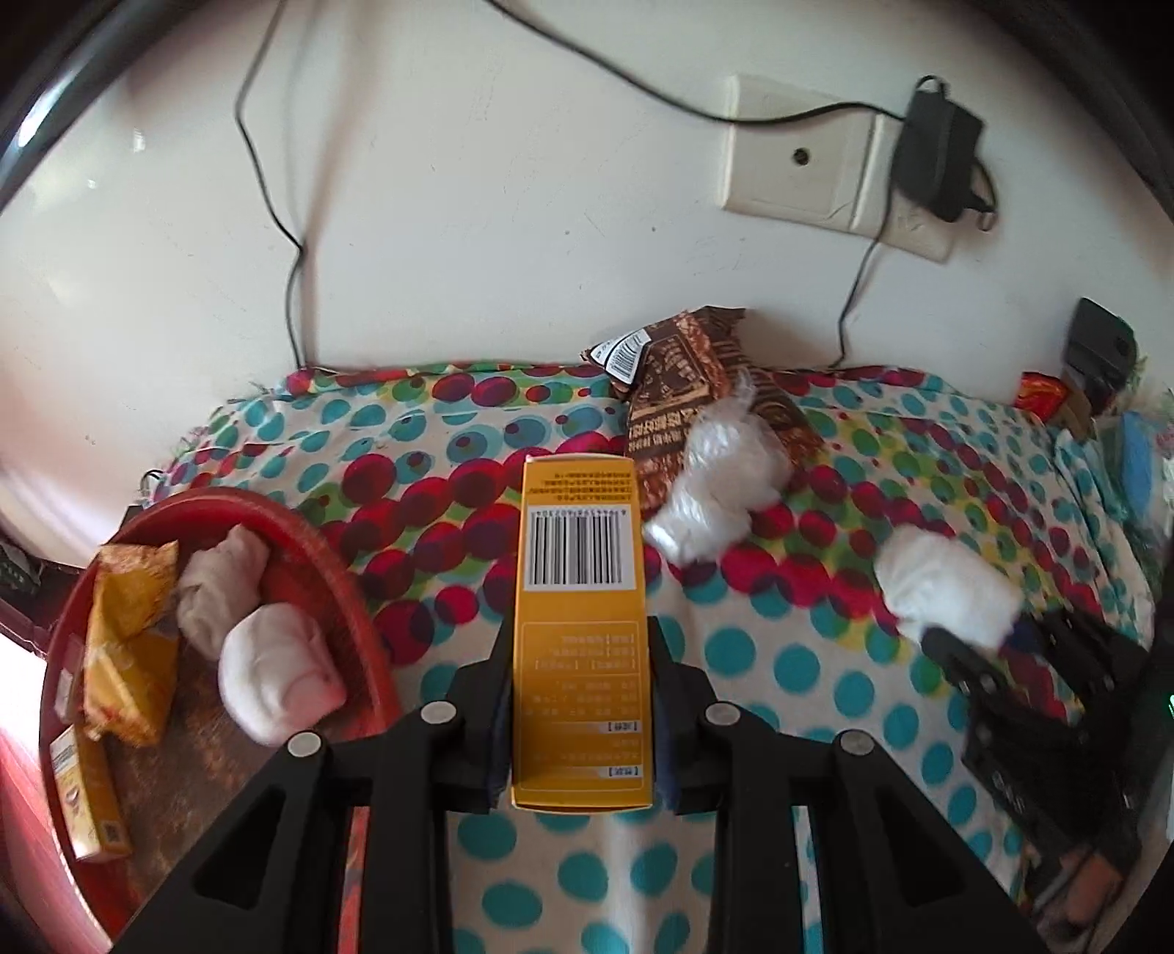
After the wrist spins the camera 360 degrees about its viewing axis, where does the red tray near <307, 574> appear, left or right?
left

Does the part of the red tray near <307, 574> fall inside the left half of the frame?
yes

